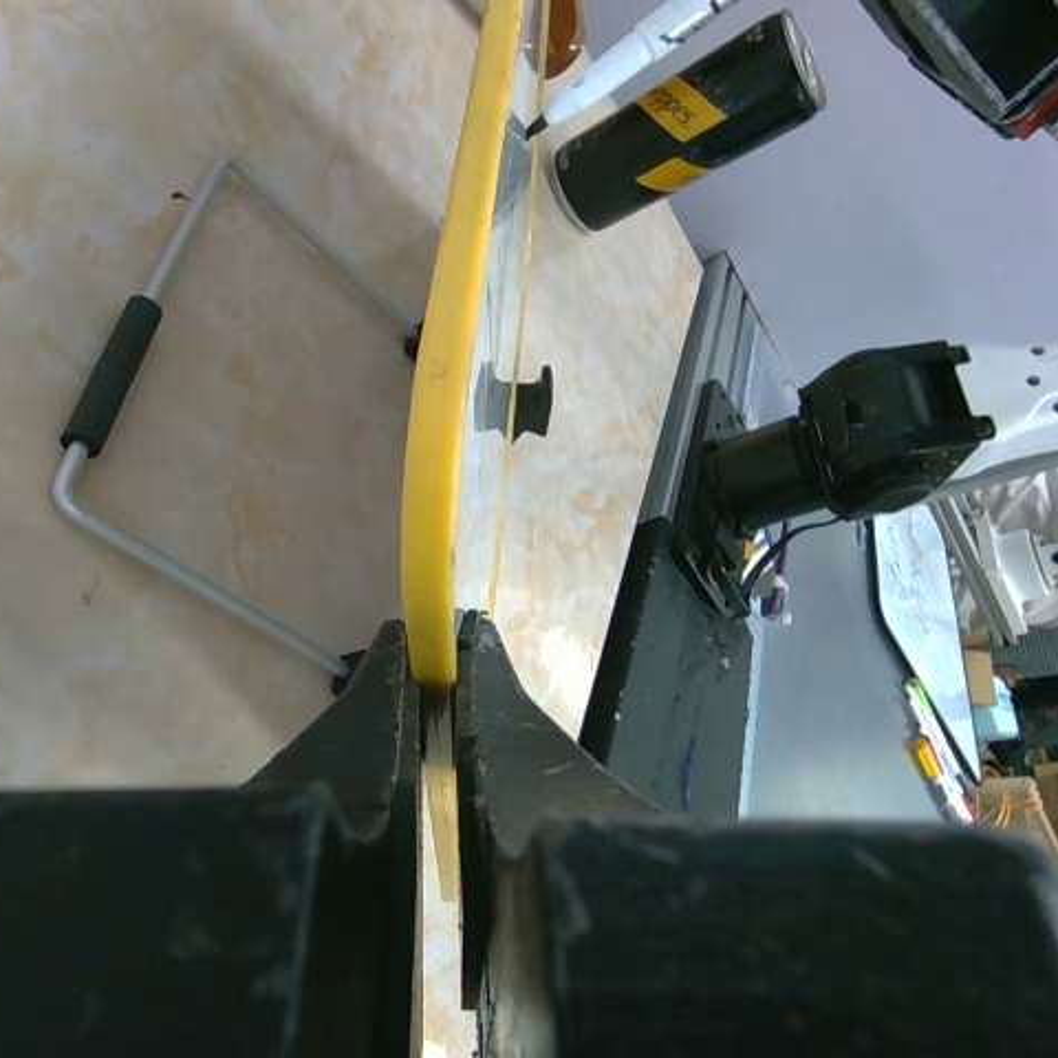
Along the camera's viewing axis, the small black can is 44.2cm out.
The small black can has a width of 5.5cm.
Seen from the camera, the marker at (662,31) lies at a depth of 21.3cm.
